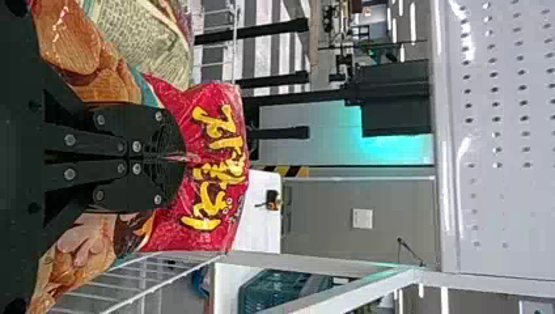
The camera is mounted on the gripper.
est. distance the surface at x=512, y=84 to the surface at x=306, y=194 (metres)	1.73
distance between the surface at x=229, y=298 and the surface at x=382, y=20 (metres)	8.09
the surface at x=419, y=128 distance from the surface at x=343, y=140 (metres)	0.73
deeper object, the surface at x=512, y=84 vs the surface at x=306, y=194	surface at x=306, y=194
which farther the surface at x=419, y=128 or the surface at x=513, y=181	surface at x=419, y=128
